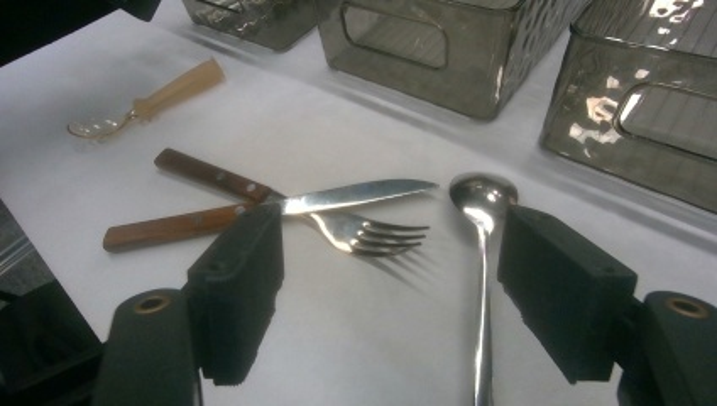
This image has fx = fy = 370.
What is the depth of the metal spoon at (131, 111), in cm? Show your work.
Actual size ≈ 12.8 cm
Endpoints: (78, 136), (221, 70)
Size in the image = √((221 - 78)² + (136 - 70)²) = 157 px
Distance from the camera = focal length · actual size / size in the image = 370 · 12.8 / 157 = 30.2 cm
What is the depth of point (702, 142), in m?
0.209
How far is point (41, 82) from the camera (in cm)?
36.9
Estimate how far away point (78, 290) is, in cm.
21.5
